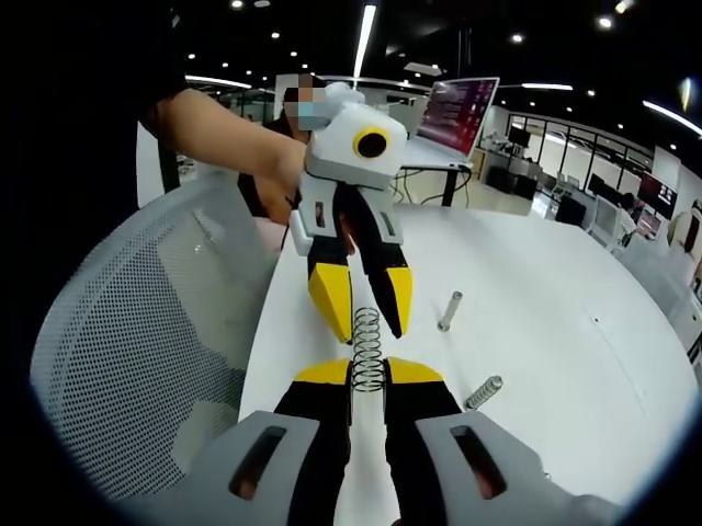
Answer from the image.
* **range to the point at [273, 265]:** 36.4cm
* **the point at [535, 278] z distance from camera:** 37.9cm
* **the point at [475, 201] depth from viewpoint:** 340.4cm
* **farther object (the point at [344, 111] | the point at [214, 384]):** The point at [214, 384]
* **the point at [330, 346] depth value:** 24.4cm
